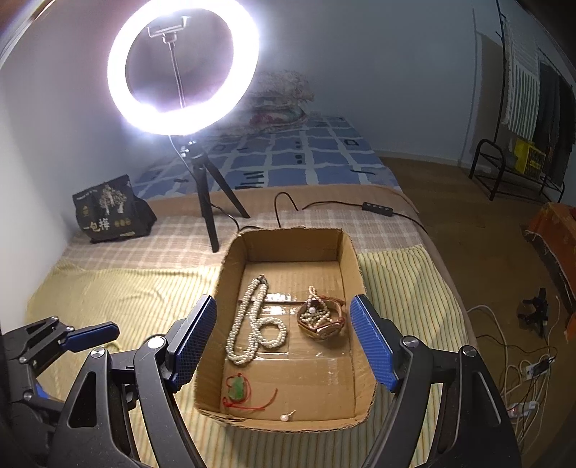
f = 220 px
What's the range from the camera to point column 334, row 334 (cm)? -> 25.5 cm
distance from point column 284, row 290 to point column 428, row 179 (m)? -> 1.471 m
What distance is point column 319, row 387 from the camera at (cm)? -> 20.8 cm
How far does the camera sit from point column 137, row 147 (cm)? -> 78.6 cm
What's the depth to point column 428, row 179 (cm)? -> 126.3 cm
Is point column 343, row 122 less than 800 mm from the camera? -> No
